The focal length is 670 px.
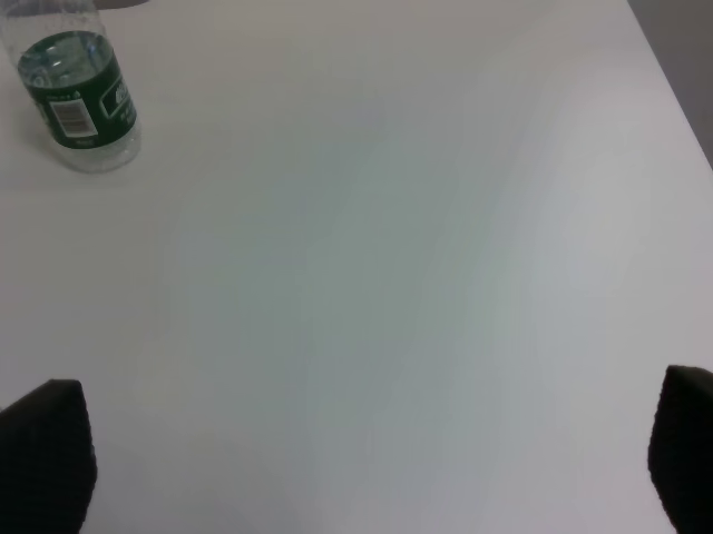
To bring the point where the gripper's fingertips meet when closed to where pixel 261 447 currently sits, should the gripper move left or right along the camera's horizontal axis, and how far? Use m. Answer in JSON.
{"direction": "left", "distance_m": 0.050}

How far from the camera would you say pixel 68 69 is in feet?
1.29

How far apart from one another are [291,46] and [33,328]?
0.29 meters

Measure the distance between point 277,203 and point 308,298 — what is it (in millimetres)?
79

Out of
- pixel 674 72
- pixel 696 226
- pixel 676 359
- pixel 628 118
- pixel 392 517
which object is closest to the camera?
pixel 392 517

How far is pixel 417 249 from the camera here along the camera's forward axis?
403 mm

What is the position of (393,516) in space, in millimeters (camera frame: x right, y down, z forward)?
(18, 112, 307)

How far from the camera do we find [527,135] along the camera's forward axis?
461mm

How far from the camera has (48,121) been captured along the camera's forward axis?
0.42 meters

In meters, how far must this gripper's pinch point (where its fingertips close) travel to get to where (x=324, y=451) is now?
0.22

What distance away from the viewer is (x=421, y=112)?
479mm

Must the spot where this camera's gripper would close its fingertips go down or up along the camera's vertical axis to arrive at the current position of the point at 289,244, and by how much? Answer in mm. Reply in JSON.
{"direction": "up", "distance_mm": 47}

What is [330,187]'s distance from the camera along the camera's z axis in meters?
0.44

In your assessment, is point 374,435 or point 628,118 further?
point 628,118

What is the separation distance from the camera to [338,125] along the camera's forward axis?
0.47 meters

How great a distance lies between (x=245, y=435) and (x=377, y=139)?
22.7 centimetres

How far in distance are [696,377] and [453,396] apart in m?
0.24

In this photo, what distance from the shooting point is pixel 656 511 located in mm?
306

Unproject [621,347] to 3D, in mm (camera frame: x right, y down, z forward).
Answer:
(141, 41, 358)

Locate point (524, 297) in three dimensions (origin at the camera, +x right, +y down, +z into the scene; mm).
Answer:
(96, 15, 379)

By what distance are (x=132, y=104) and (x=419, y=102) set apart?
7.78 inches

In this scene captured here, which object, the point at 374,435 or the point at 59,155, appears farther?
the point at 59,155

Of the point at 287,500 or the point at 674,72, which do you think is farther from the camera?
the point at 674,72

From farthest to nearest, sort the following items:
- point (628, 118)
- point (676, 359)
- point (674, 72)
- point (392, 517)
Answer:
point (674, 72)
point (628, 118)
point (676, 359)
point (392, 517)

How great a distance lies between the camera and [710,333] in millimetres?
362

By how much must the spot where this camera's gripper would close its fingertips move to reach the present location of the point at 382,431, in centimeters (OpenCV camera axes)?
(0.9, 4.9, 21.3)

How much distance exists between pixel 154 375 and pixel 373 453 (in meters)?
0.12
